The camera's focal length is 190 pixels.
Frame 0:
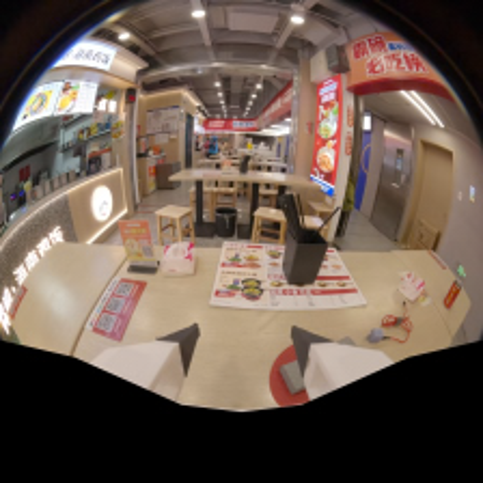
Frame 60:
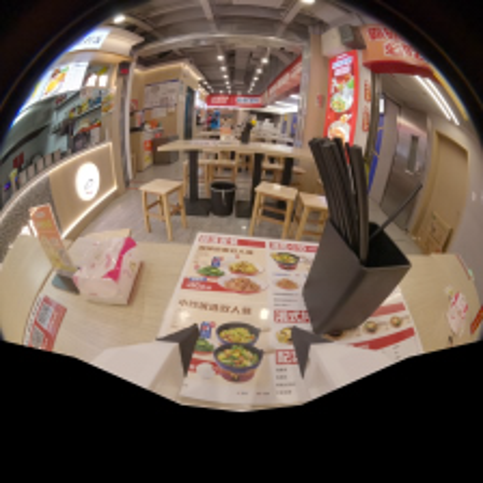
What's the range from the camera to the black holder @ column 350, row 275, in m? 0.15
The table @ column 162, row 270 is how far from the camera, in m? 0.28
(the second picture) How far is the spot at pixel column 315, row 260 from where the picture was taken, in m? 0.22
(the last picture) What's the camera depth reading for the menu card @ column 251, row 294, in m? 0.26
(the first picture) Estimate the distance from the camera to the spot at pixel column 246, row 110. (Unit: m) 5.91
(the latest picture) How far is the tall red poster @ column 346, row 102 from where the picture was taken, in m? 1.33
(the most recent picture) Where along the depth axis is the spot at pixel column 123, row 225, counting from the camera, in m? 1.76
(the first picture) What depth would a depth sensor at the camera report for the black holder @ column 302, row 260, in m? 0.45
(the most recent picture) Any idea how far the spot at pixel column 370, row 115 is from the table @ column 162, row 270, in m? 2.10
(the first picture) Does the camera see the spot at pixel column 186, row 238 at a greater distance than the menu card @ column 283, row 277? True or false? true
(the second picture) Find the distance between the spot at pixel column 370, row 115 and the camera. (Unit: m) 1.17
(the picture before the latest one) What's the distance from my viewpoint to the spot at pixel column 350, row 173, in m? 2.09
